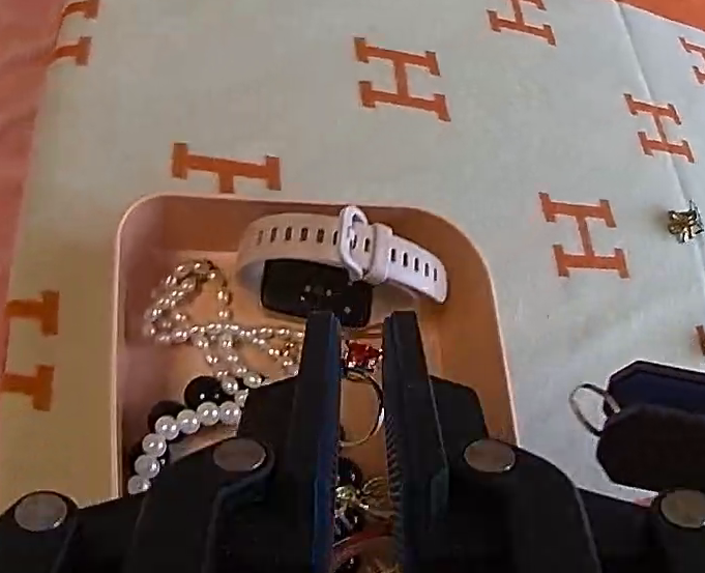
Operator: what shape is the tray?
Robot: rectangular with rounded corners
Operator: When you look at this photo, can you tell me which of the two, the red stone at (361,356) or the white watch at (353,253), is positioned farther away from the camera that took it?
Robot: red stone
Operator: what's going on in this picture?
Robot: a black two-fingered gripper is reaching over a pinkish tray of jewelry and accessories, set on a pale cloth printed with orange letters.
